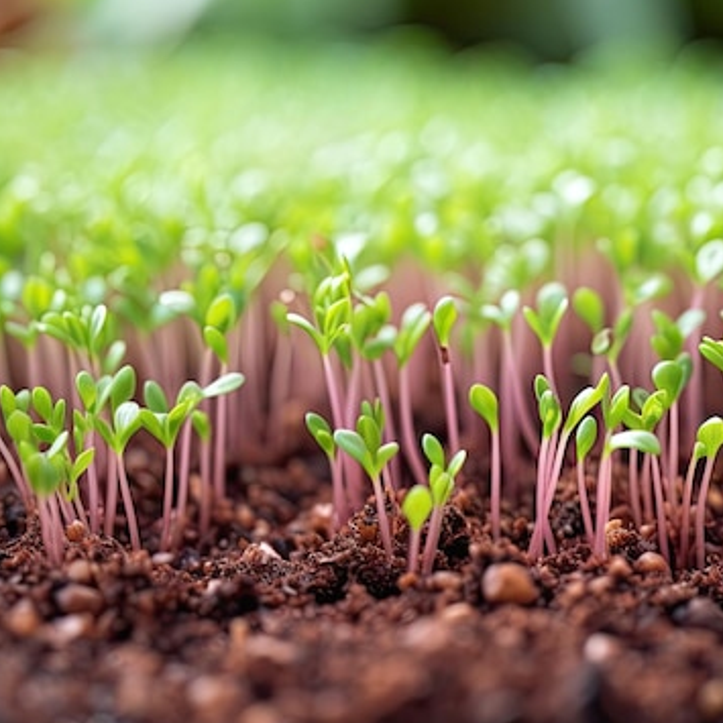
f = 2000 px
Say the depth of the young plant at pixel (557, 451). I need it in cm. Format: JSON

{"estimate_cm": 39.7}

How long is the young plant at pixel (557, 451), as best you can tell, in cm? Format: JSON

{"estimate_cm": 3.8}

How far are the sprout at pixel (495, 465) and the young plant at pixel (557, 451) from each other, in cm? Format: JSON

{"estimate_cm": 1.3}

